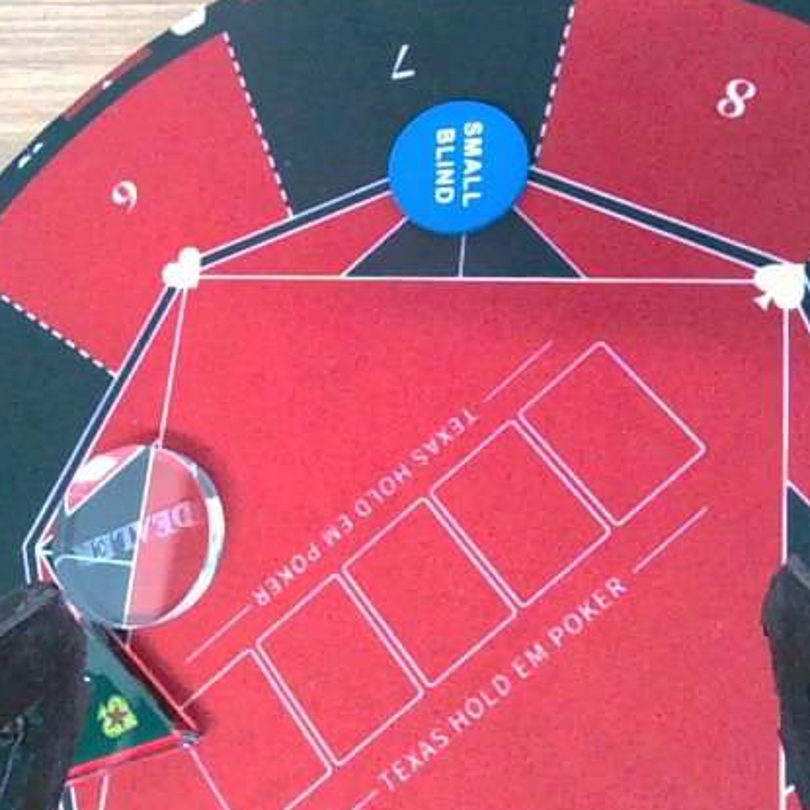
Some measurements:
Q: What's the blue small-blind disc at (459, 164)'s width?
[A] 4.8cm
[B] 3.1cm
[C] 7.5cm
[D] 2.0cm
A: [A] 4.8cm
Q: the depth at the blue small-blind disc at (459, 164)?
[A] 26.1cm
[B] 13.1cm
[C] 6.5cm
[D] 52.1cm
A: [A] 26.1cm
